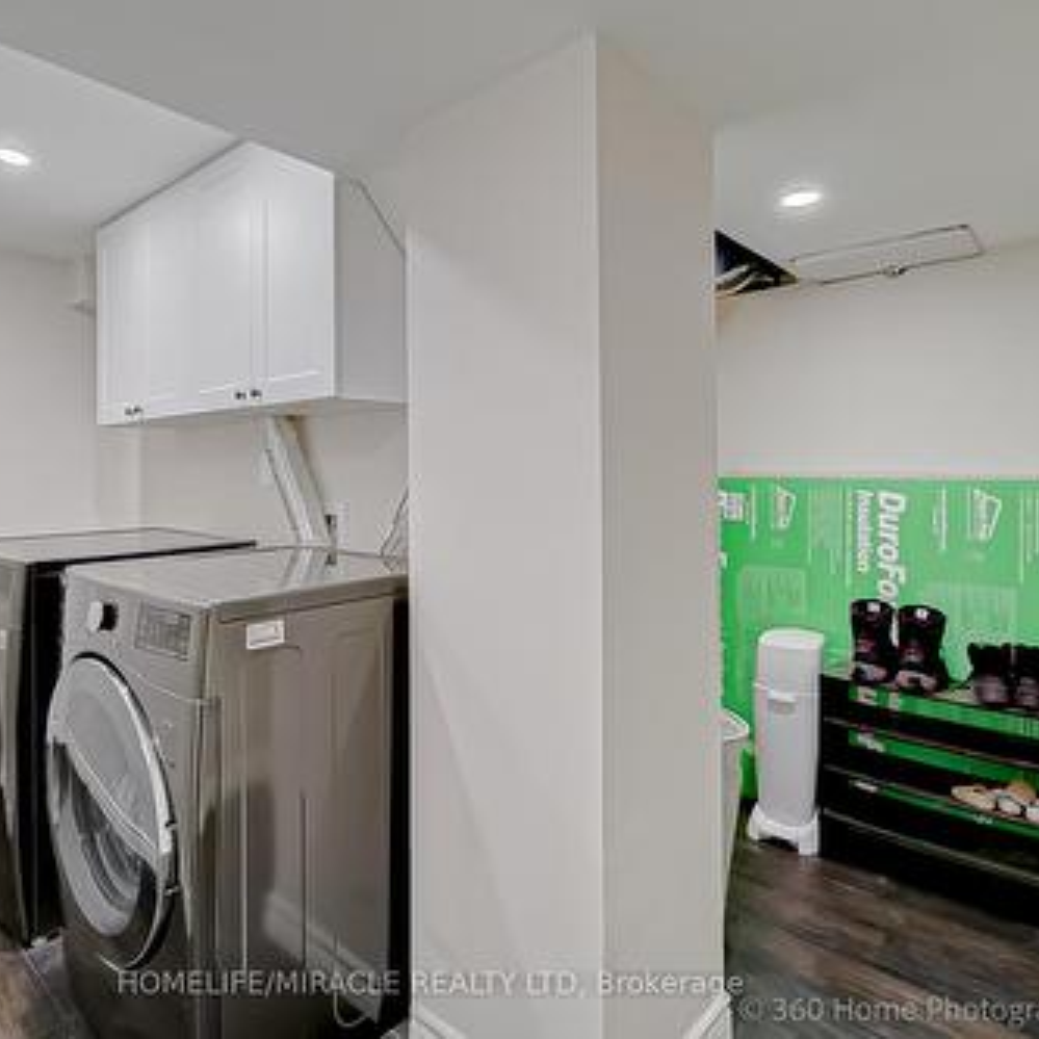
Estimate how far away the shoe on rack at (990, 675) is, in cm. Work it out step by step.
Endpoints: (990, 643), (990, 708)
Physical span ≈ 20.5 cm
Span in pixels = 708 - 643 = 65 px
Focal length ≈ 730 px
Distance from the camera = focal length × physical span / span in pixels = 730 × 20.5 / 65 = 230.2 cm
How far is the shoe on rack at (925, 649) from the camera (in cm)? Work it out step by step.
Endpoints: (922, 604), (921, 694)
Physical span ≈ 30.2 cm
Span in pixels = √((922 - 921)² + (694 - 604)²) = 90 px
Distance from the camera = focal length × physical span / span in pixels = 730 × 30.2 / 90 = 245.0 cm
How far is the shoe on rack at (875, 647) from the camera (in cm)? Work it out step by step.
Endpoints: (871, 597), (873, 685)
Physical span ≈ 30.5 cm
Span in pixels = √((873 - 871)² + (685 - 597)²) = 88 px
Distance from the camera = focal length × physical span / span in pixels = 730 × 30.5 / 88 = 253.0 cm
